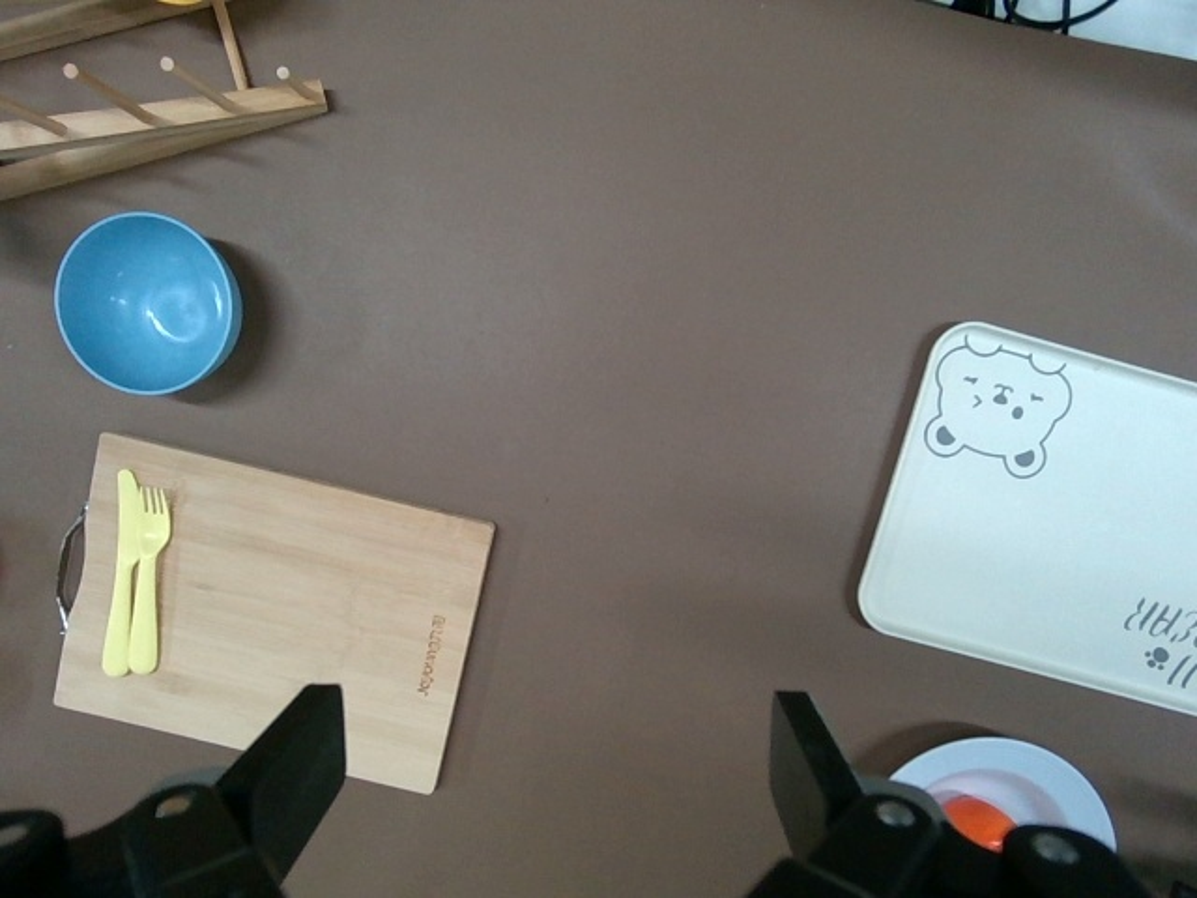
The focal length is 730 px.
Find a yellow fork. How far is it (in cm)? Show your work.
Position in the image: (156, 513)
Edge pixels: (143, 673), (157, 488)
Apparent size = sqrt((157 - 143)^2 + (673 - 488)^2) = 186 px
Physical size ≈ 15.5 cm
Depth = focal length * physical size / apparent size = 730 * 15.5 / 186 = 60.8 cm
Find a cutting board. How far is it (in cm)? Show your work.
Position in the image: (296, 580)
Edge pixels: (82, 570), (464, 660)
Apparent size = sqrt((464 - 82)^2 + (660 - 570)^2) = 392 px
Physical size ≈ 32.7 cm
Depth = focal length * physical size / apparent size = 730 * 32.7 / 392 = 60.9 cm
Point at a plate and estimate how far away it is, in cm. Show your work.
Position in the image: (1012, 775)
Edge pixels: (920, 756), (1104, 805)
Apparent size = sqrt((1104 - 920)^2 + (805 - 756)^2) = 190 px
Physical size ≈ 15.9 cm
Depth = focal length * physical size / apparent size = 730 * 15.9 / 190 = 61.1 cm
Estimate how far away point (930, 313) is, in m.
0.59
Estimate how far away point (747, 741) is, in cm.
61.8
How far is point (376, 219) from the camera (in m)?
0.59
